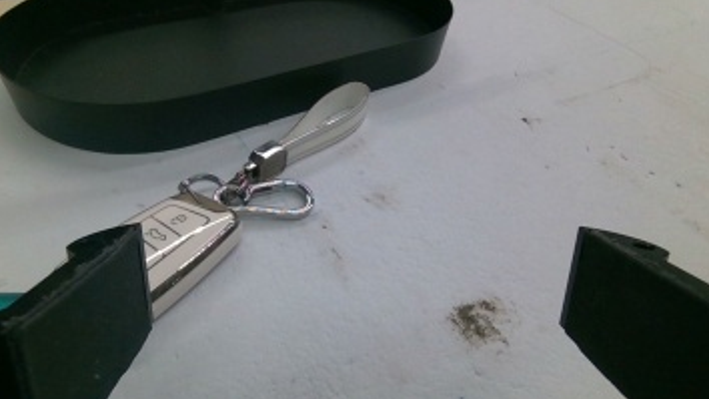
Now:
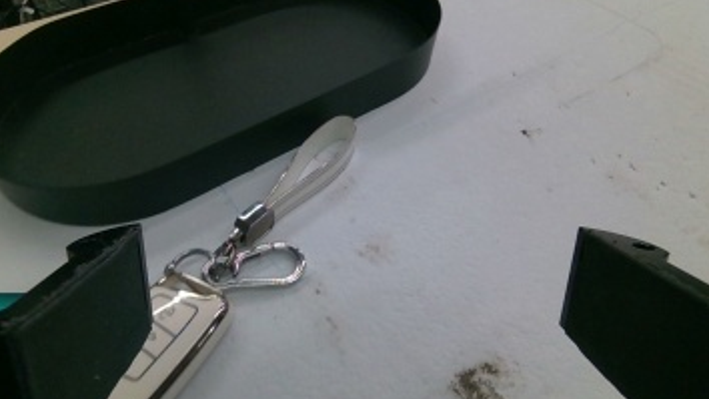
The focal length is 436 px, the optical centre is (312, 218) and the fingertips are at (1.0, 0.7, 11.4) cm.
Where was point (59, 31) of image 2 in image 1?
out of view
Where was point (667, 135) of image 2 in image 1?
[656, 135]
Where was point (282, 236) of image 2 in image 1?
[293, 178]
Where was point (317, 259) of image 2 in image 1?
[325, 201]
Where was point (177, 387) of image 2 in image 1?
[178, 292]
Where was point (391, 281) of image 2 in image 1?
[395, 225]
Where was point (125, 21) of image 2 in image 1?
out of view
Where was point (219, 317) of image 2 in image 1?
[229, 230]
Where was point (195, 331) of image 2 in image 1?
[204, 237]
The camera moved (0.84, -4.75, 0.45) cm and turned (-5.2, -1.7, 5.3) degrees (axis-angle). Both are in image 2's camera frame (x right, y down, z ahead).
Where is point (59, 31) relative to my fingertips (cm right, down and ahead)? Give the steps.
Same point in image 1: out of view, so can't triangulate
Depth ≈ 27.2 cm
Right of the camera ≈ -16.0 cm
Down from the camera ≈ -11.8 cm
Offset = (right, down, depth) − fingertips = (-16.0, -11.8, 27.2) − (1.0, 0.7, 11.4) = (-17.0, -12.5, 15.8) cm
Is that point where the fingertips would close? no
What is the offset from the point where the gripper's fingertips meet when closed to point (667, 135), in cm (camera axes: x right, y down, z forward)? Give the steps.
Same point in image 1: (656, 135)
Lens distortion: small
With the camera's turn undone = (656, 135) rotated by (5.2, 1.7, -5.3) degrees = (675, 57)
Shift in y = 57 − 135 = -78 px
Pixels from centre = 57 − 218 = -161 px
Depth = (focal length × move down − pixels from centre × move ahead) ÷ shift = (436 × (-4.75) − (-161) × 0.45) ÷ (-78) = (-2071 − (-72.45)) ÷ (-78) = -1998.55 ÷ (-78) = 25.6 cm
Right of the camera ≈ 21.1 cm
Down from the camera ≈ -5.0 cm
Offset = (right, down, depth) − fingertips = (21.1, -5.0, 25.6) − (1.0, 0.7, 11.4) = (20.1, -5.7, 14.2) cm
Is that point where the fingertips would close? no
